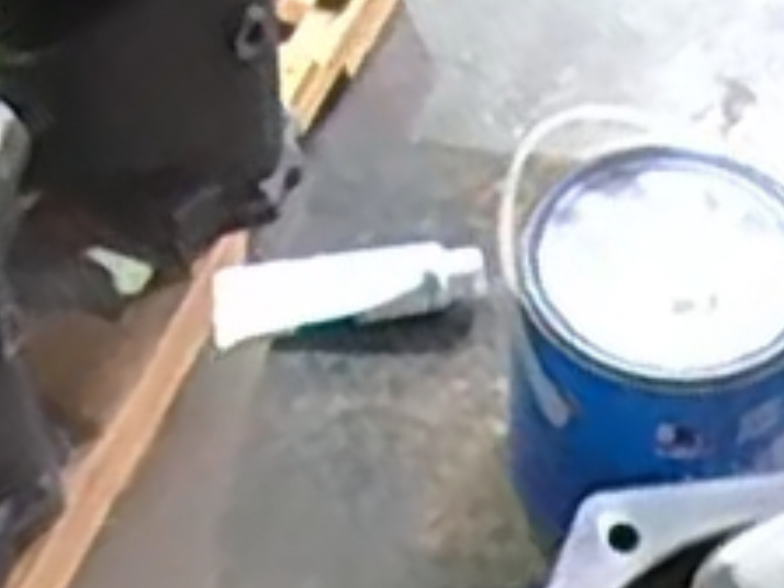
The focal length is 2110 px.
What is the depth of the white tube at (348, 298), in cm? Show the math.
Endpoints: (211, 314), (486, 266)
Real size: about 15.6 cm
Size in the image = sqrt((486 - 211)^2 + (314 - 266)^2) = 279 px
Distance from the camera = focal length * real size / size in the image = 2110 * 15.6 / 279 = 118.0 cm
